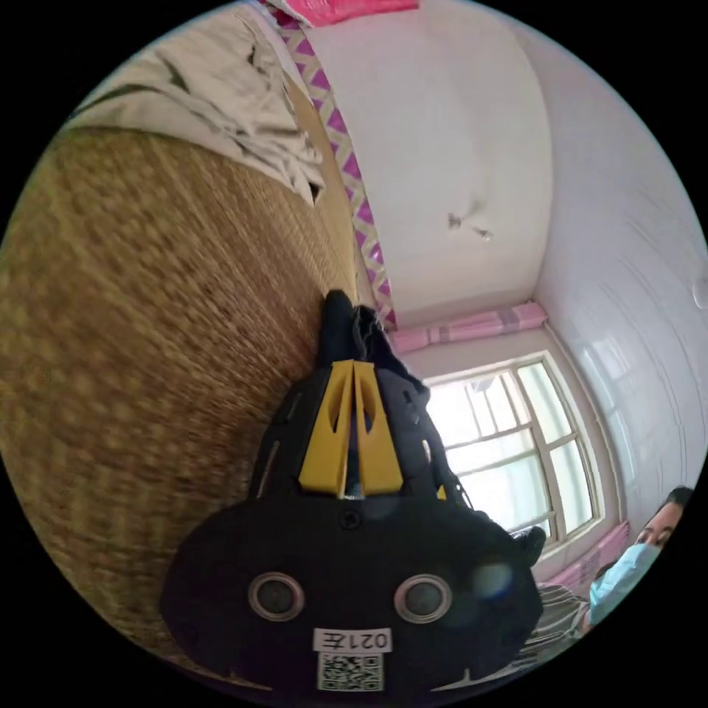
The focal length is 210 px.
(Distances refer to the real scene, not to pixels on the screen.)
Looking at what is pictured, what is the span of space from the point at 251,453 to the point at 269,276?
171 millimetres

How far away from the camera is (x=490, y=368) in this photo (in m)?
2.549

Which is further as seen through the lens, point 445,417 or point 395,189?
point 445,417

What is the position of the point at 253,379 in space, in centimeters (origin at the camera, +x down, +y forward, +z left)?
(1.5, 15.4, 8.1)

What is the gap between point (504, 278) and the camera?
240.6 cm

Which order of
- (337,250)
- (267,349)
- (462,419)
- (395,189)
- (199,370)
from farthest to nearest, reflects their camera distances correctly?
(462,419)
(395,189)
(337,250)
(267,349)
(199,370)

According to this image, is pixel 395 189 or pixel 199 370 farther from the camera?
pixel 395 189

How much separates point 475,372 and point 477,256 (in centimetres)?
155.3

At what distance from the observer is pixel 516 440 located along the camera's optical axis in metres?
2.019

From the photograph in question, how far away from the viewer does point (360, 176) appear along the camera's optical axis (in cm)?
158.3

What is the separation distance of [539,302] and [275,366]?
3.870 m

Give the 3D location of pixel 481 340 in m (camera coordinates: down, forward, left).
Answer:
(-0.292, 2.710, -1.826)

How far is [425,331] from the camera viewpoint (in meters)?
2.813

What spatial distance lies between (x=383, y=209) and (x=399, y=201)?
185 mm

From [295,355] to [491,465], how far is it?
2729 mm

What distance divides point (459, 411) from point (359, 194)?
9.234 feet

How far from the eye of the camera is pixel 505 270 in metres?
2.312

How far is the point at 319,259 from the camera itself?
0.398 meters

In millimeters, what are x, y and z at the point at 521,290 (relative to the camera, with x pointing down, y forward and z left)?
(-1079, 2526, -2581)

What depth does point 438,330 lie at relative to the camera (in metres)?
2.776

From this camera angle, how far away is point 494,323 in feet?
8.408

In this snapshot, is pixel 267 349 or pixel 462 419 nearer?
pixel 267 349

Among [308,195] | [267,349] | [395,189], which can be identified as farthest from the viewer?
[395,189]
